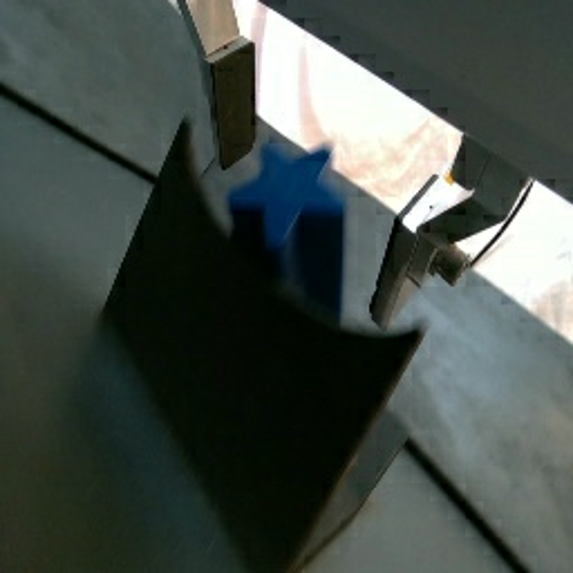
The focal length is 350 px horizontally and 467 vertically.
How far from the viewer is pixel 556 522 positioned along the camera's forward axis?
261 millimetres

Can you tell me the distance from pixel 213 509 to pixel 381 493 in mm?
125

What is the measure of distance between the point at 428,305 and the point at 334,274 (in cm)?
27.8

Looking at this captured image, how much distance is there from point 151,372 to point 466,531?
9.31 inches

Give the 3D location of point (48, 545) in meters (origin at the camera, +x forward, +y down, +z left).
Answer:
(0.077, 0.043, 0.051)

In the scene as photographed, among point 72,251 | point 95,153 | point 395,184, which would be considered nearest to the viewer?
point 72,251

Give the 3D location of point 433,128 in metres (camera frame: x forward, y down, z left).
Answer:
(0.548, -0.189, -0.241)

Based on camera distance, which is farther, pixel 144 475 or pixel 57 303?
pixel 57 303

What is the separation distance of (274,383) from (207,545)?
0.134 ft

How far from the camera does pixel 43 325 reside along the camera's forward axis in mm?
127

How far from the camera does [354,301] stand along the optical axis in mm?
376

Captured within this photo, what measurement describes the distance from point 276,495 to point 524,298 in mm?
421

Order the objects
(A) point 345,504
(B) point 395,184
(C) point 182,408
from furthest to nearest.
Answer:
(B) point 395,184
(A) point 345,504
(C) point 182,408

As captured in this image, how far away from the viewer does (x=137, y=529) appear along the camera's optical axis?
0.306 feet

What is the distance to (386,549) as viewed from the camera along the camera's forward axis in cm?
16.1

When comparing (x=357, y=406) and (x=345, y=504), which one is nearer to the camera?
(x=357, y=406)

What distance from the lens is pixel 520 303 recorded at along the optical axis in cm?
38.3

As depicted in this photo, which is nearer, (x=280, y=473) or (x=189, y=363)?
(x=280, y=473)

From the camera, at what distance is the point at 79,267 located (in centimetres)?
17.5

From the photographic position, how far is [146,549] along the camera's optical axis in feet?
0.30

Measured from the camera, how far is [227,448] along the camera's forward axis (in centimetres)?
11.8

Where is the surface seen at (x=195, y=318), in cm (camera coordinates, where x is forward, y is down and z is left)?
(13.3, 0.8, 3.2)
